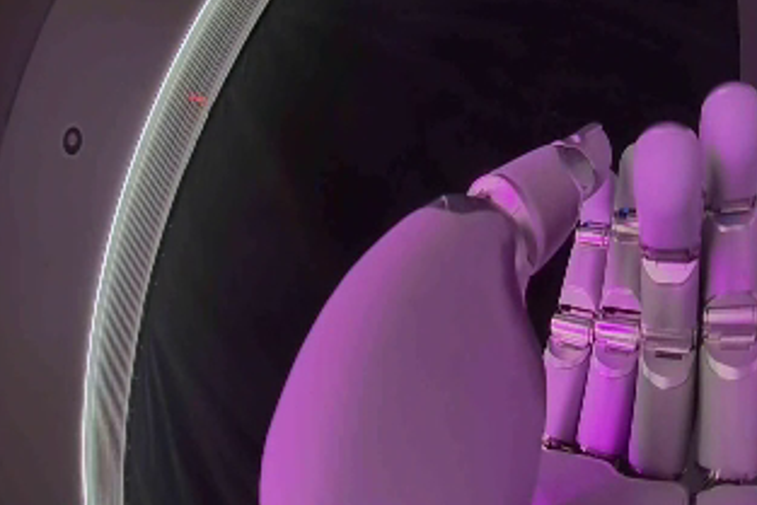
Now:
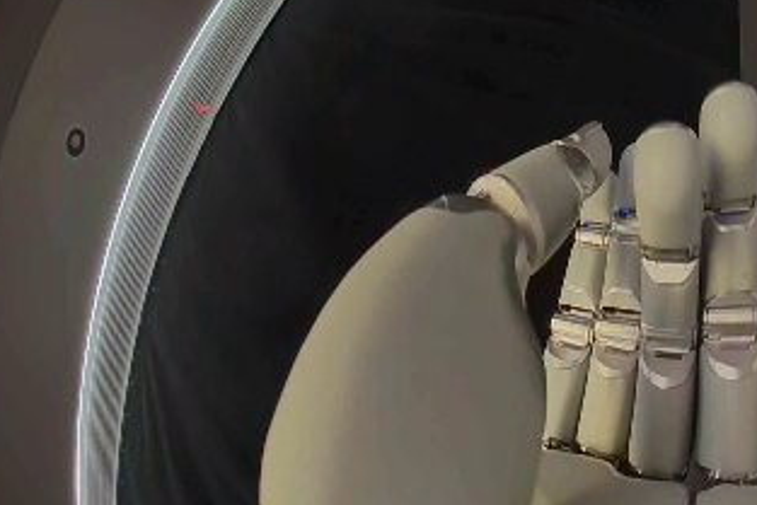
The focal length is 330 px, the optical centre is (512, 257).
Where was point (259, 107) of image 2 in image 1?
[256, 95]
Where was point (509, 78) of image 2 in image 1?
[505, 53]
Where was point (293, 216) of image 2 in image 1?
[292, 200]
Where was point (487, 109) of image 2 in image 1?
[484, 85]
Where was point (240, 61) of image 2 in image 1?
[235, 51]
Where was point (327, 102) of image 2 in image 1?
[323, 86]
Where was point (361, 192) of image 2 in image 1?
[359, 172]
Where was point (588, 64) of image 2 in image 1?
[585, 37]
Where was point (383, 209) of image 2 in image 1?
[382, 188]
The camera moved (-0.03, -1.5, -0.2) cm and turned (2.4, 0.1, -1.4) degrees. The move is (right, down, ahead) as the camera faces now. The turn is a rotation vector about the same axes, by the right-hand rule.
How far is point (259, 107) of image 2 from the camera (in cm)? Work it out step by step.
Match in image 1: (256, 95)
Lens distortion: too large to triangulate
Depth ≈ 83.4 cm
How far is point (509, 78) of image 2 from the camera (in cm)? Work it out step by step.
Match in image 1: (505, 53)
Lens distortion: too large to triangulate
Depth ≈ 73.6 cm
